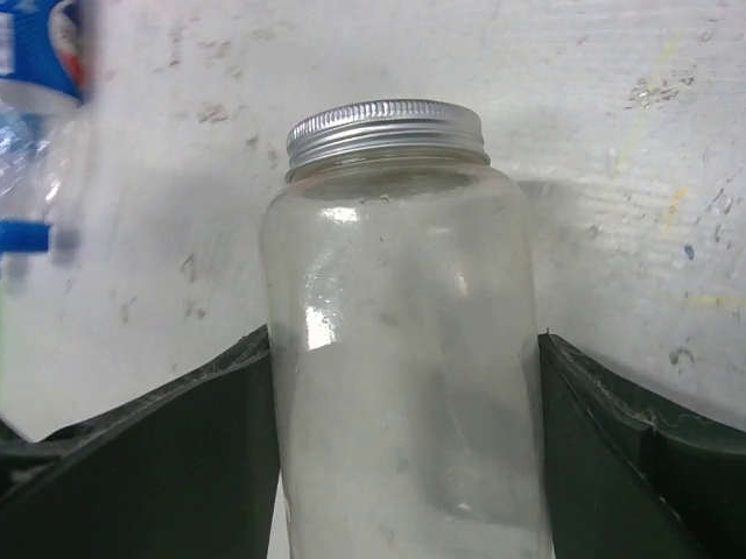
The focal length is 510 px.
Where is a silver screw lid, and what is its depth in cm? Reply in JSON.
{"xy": [394, 122], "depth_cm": 11.3}
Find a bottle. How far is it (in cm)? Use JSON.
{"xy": [396, 259], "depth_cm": 11.3}
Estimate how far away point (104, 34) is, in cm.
30.7
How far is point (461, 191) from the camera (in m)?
0.12
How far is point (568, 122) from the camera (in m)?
0.17
